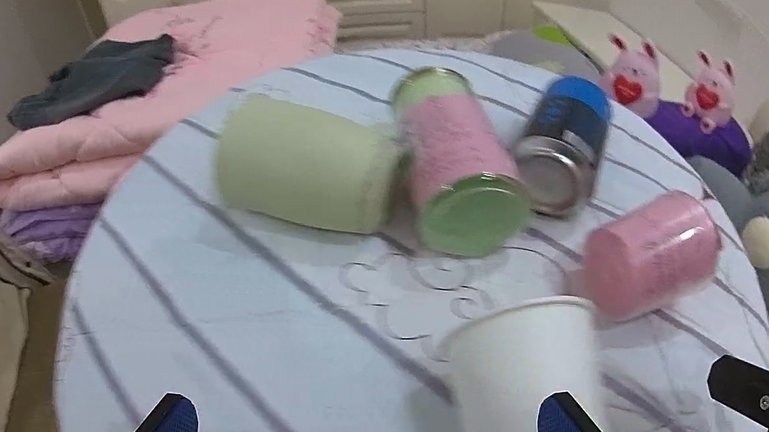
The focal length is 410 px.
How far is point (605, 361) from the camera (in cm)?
19.6
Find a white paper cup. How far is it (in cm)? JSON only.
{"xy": [523, 407], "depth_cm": 13.7}
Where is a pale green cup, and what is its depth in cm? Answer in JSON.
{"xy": [307, 167], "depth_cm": 22.6}
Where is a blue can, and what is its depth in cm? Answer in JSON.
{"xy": [563, 140], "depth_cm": 22.1}
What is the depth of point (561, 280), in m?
0.232
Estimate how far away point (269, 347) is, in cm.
21.8
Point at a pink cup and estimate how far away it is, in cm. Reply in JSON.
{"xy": [650, 254], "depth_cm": 17.5}
